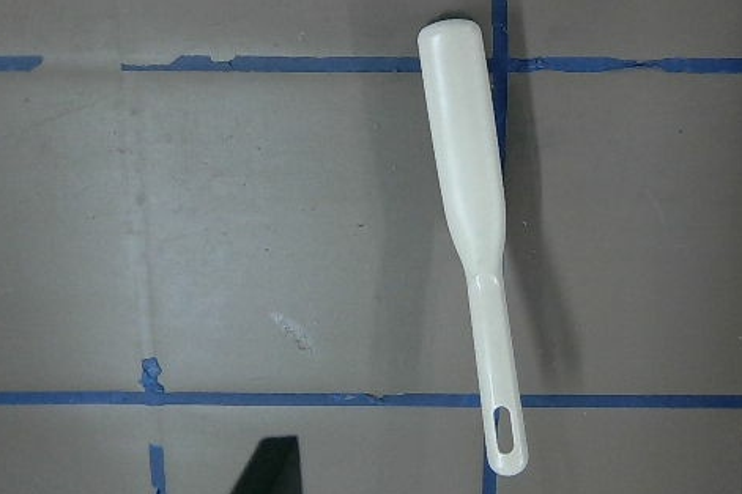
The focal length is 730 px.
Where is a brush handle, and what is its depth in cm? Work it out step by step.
Pixel: (451, 47)
Opposite edges: (447, 20), (512, 472)
Span in the image = √((512 − 447)² + (472 − 20)²) = 457 px
True span ≈ 27.9 cm
Distance from the camera = focal length × true span / span in the image = 730 × 27.9 / 457 = 44.6 cm
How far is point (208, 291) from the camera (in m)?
0.51
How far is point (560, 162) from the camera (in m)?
0.49
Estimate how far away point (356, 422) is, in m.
0.53
